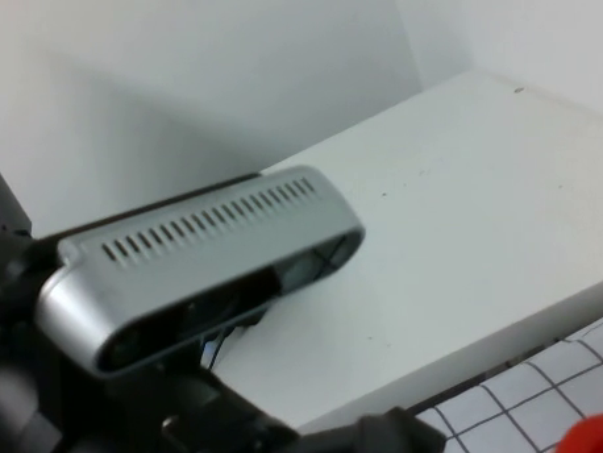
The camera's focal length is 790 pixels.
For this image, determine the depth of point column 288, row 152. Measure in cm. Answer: It's 132.5 cm away.
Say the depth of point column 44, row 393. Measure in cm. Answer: It's about 21.9 cm away.
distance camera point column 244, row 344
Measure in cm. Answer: About 79.8 cm from the camera.
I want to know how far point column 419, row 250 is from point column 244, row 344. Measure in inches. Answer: That's roughly 7.9 in.
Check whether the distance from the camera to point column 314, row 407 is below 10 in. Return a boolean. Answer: False
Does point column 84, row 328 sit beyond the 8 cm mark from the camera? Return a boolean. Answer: True
